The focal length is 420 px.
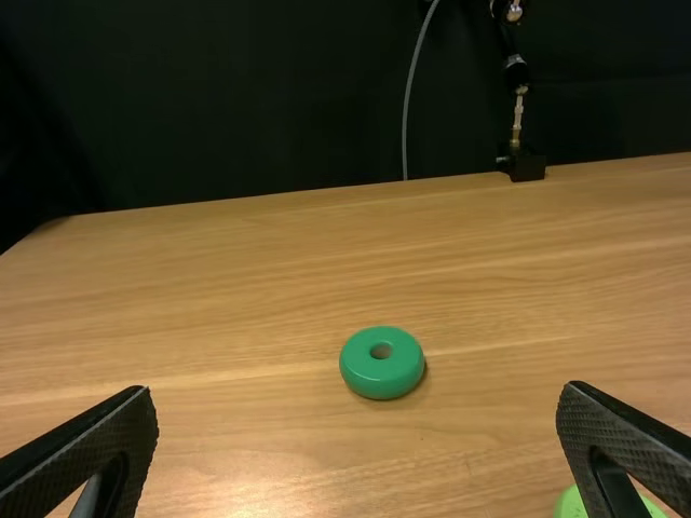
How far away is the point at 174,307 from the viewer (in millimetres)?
386

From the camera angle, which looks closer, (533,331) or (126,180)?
(533,331)

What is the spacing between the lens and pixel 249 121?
64.8cm

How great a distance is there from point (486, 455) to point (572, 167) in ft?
1.650

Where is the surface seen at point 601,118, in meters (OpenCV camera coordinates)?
(0.422, -0.232, 0.698)

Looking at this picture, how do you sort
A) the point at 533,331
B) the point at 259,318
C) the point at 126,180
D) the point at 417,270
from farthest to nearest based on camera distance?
the point at 126,180 → the point at 417,270 → the point at 259,318 → the point at 533,331

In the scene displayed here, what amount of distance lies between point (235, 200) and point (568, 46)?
55.4cm

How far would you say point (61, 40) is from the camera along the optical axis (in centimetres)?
57.2

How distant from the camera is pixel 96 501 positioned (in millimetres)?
64

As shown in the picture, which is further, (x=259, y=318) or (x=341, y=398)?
(x=259, y=318)

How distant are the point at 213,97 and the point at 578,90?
57.4cm

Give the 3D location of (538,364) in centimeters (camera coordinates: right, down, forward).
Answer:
(13.1, 7.4, 29.2)

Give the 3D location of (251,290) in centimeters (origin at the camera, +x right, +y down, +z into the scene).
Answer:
(-9.2, 3.2, 39.9)

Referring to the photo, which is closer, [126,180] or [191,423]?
[191,423]

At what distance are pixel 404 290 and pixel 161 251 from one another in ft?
0.938

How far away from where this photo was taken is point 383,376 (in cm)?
26.9

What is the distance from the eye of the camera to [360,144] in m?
0.681

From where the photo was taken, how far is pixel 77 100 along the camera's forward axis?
2.010 feet

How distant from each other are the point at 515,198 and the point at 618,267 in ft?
0.571

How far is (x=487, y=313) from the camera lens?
0.343 meters

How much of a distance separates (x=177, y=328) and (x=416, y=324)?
0.200 m

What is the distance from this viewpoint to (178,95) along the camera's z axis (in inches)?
24.45

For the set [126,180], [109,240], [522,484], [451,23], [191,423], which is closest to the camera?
[522,484]
